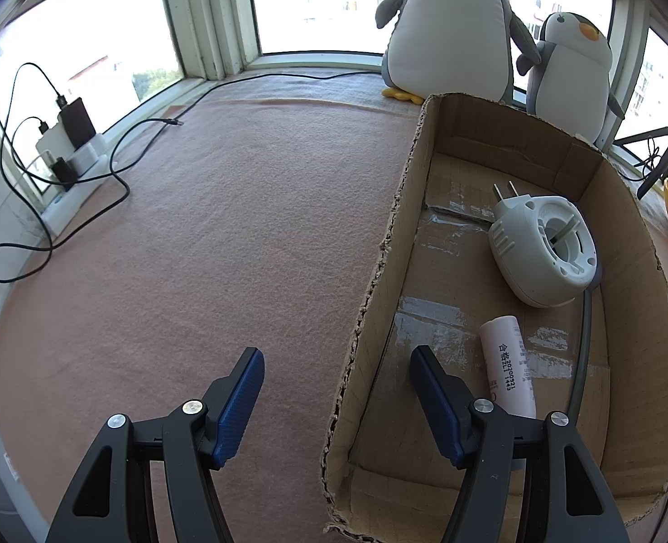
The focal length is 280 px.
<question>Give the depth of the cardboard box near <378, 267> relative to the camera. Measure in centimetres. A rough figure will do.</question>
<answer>around 8 cm</answer>
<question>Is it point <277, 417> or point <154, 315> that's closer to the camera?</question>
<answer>point <277, 417></answer>
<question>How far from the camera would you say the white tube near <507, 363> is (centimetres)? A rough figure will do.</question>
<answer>around 10 cm</answer>
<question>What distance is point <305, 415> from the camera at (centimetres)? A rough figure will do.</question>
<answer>around 12 cm</answer>
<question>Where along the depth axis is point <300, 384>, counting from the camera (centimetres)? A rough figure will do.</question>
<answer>around 12 cm</answer>
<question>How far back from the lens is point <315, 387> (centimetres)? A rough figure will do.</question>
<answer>around 12 cm</answer>
